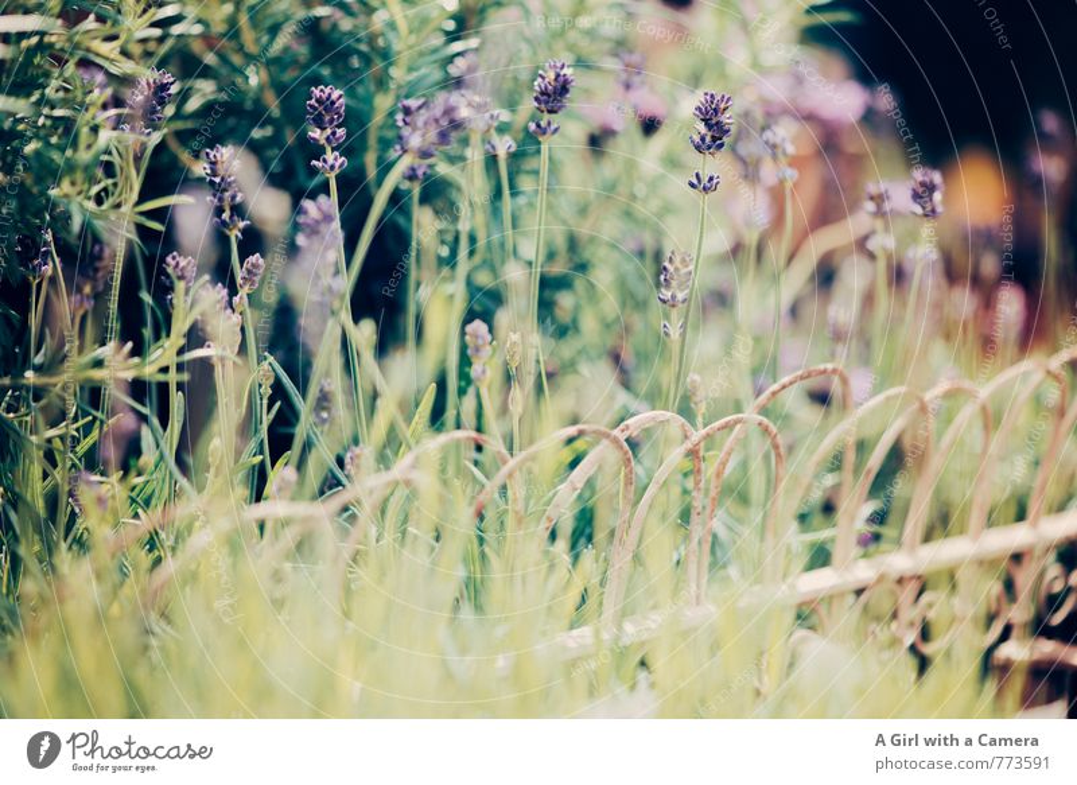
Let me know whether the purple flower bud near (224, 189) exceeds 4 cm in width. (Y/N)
N.
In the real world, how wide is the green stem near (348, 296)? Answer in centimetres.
0.3 cm.
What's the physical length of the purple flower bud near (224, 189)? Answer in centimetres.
5.1 cm.
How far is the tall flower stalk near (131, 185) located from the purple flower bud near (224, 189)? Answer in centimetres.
5.1 cm.
